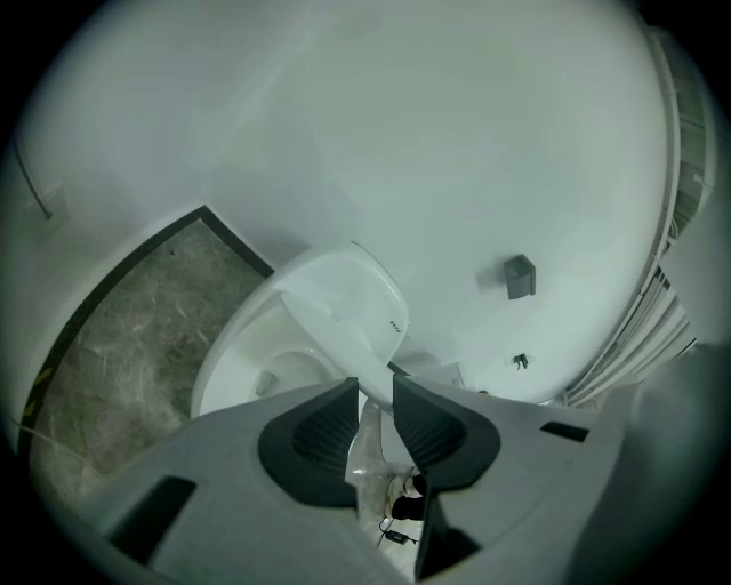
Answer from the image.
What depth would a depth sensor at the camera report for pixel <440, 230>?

23.5 inches.

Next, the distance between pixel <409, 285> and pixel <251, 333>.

25.6 inches.

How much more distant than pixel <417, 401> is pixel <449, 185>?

15.8 inches.

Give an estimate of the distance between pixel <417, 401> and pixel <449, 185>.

24.4 inches.

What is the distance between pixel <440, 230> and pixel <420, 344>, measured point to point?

30.7 inches.

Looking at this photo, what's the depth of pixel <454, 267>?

27.6 inches.

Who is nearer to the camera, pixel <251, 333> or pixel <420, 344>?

Pixel <251, 333>.

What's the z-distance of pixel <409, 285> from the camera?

30.9 inches.

